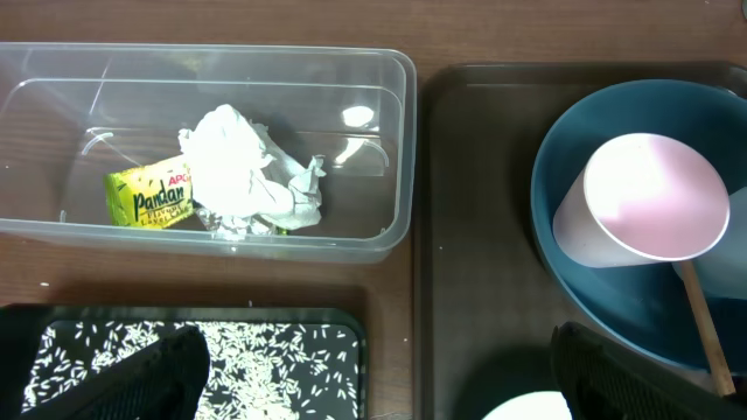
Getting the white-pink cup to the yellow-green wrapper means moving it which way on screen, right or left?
left
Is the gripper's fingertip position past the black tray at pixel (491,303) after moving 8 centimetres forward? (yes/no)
no
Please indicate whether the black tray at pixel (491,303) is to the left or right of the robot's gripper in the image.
right
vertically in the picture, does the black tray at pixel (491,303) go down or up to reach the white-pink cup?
up
